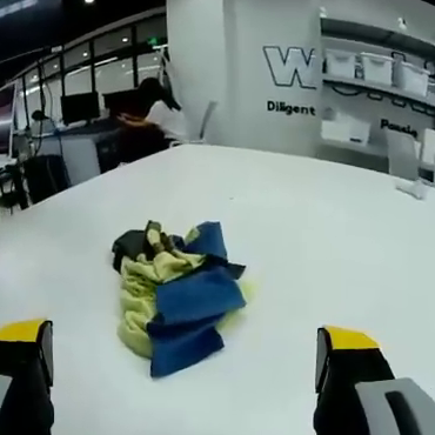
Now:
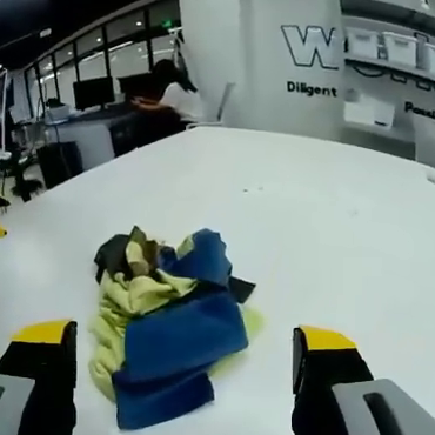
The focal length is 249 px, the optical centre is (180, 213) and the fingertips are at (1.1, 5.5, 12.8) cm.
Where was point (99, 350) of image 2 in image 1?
[128, 314]
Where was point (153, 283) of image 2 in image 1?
[172, 258]
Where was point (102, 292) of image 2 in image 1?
[126, 270]
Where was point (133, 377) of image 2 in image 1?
[166, 322]
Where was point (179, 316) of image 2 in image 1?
[193, 283]
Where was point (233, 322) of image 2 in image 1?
[234, 289]
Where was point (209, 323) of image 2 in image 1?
[216, 288]
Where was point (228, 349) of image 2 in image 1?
[232, 306]
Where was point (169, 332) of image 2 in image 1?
[188, 292]
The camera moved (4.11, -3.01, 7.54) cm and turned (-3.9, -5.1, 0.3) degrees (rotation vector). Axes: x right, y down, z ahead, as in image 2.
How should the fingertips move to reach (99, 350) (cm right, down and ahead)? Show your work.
Match in image 1: (128, 314)
Lens distortion: too large to triangulate
Estimated depth ≈ 19.2 cm
Right of the camera ≈ -7.4 cm
Down from the camera ≈ 12.5 cm
From the fingertips = (right, down, depth) - fingertips = (-7.4, 12.5, 19.2) - (1.1, 5.5, 12.8) = (-8.5, 7.0, 6.4) cm
Between the fingers? no
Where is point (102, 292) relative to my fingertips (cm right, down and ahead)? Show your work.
Match in image 1: (126, 270)
Lens distortion: small
Corrected for the turn = (126, 270) rotated by (3.9, 5.1, -0.3) degrees = (150, 252)
Shift in x = 150 - 102 = 48 px
Pixels from centre = 150 - 180 = -30 px
Depth = (focal length × move right - pixels from centre × move ahead) / shift = (249 × 4.11 - (-30) × 7.54) / 48 = (1023.39 - (-226.2)) / 48 = 1249.59 / 48 = 26.0 cm
Right of the camera ≈ -8.8 cm
Down from the camera ≈ 8.9 cm
From the fingertips = (right, down, depth) - fingertips = (-8.8, 8.9, 26.0) - (1.1, 5.5, 12.8) = (-9.9, 3.4, 13.2) cm
Between the fingers? no
